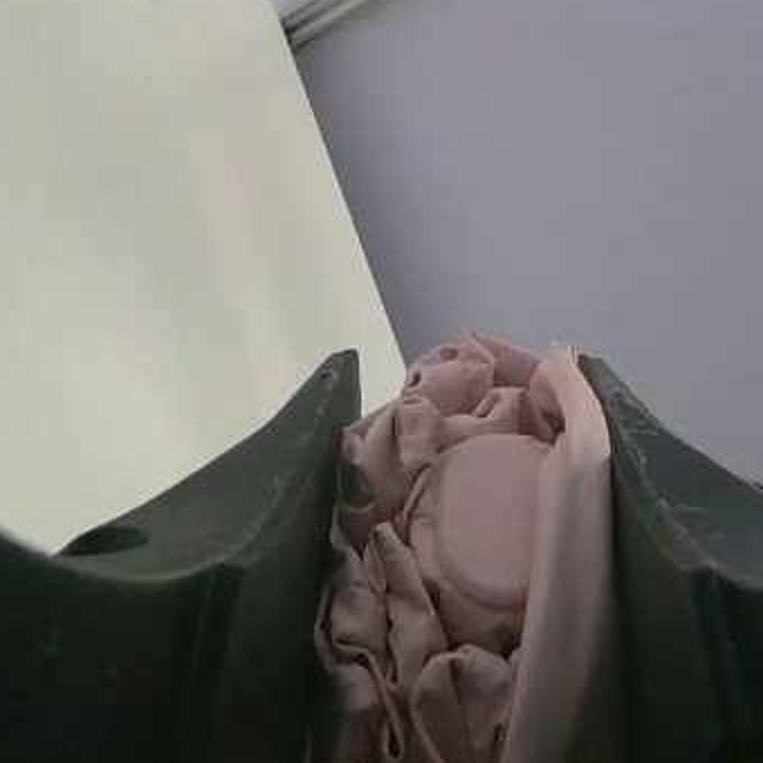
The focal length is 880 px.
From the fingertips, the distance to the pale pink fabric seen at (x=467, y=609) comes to 5.3cm.
